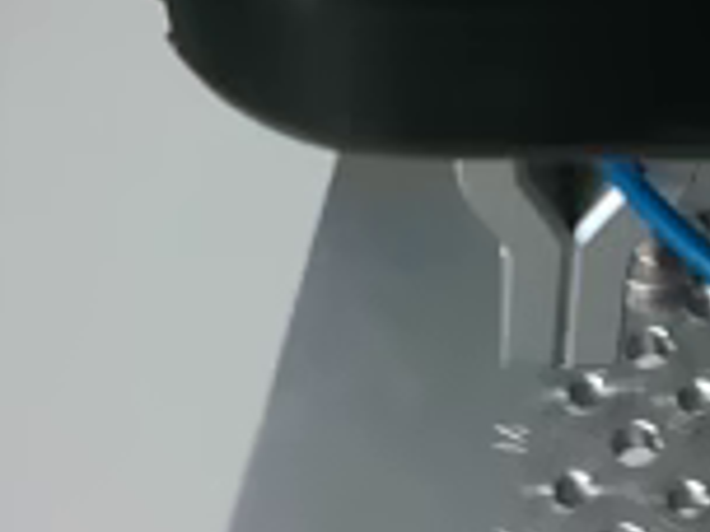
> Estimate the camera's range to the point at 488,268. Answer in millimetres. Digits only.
280
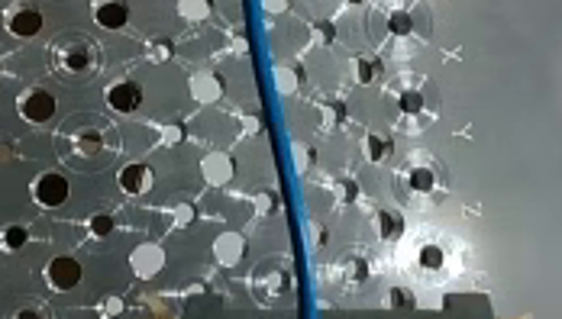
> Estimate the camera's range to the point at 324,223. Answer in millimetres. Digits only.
241
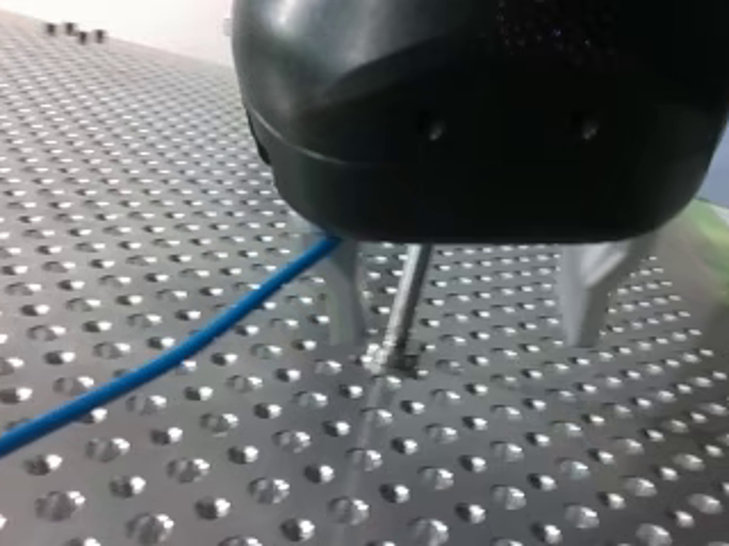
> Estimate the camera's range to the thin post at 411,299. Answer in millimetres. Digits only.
229
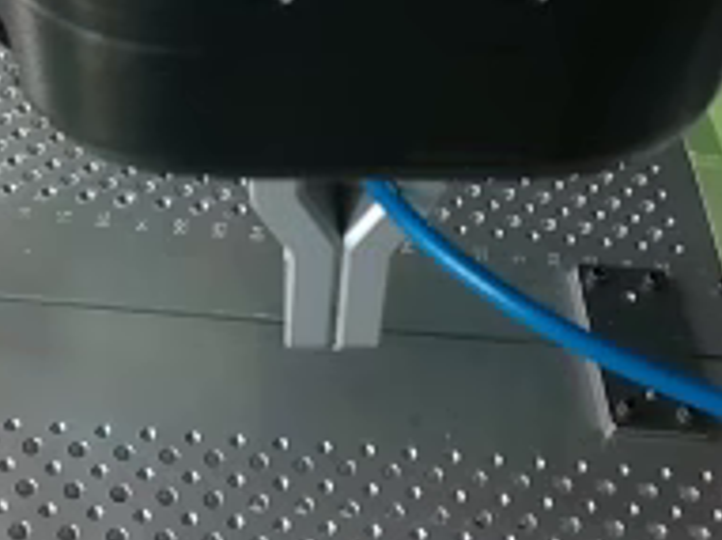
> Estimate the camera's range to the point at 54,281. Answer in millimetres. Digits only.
547
